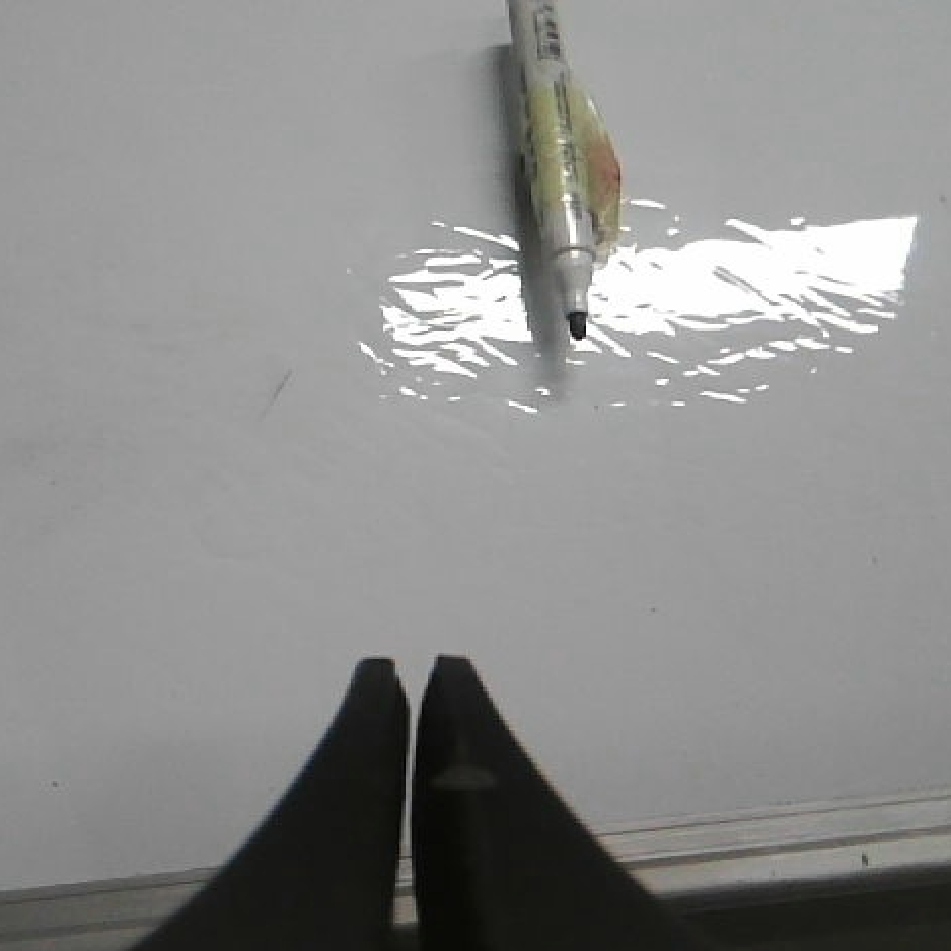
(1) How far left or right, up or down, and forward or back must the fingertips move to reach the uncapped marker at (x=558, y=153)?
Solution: 1.8 inches right, 2.0 inches up, 8.0 inches forward
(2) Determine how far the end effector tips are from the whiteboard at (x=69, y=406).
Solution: 7.8 inches
